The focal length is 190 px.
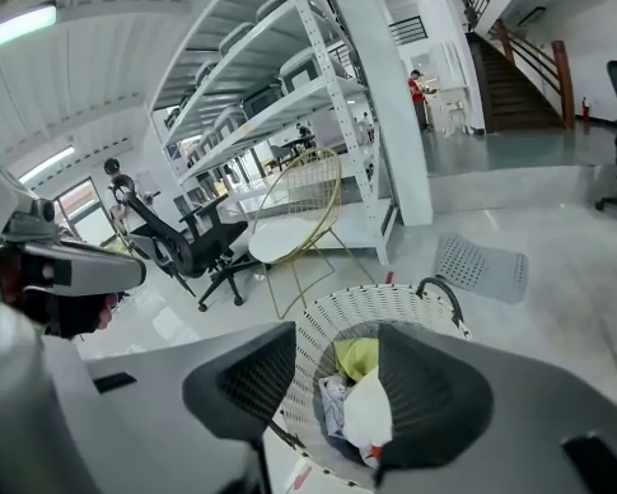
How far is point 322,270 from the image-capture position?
1.306 meters

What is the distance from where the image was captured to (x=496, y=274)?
25.99 inches

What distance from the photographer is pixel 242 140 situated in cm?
133.9

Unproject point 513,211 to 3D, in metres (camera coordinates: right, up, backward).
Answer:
(1.406, 0.225, -0.881)

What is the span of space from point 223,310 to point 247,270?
0.463m

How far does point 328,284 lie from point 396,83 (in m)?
1.280

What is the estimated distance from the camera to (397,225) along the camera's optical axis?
138.1 centimetres

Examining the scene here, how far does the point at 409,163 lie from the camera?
1.066m

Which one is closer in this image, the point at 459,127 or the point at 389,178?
the point at 389,178

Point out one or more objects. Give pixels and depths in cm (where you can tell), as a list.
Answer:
- white garment [368,409]
- basket [311,357]: 47.5 cm

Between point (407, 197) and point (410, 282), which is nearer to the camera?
point (410, 282)

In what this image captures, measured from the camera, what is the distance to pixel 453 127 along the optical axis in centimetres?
241.7

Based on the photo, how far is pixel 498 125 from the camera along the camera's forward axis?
166.5 centimetres

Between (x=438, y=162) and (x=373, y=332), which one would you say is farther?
(x=438, y=162)

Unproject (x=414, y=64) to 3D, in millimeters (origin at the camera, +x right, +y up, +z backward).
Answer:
(3084, 5680, -3920)

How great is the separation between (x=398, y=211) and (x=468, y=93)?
251.7 centimetres

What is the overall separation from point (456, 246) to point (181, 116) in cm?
219.2

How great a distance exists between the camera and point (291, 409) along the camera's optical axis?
331mm
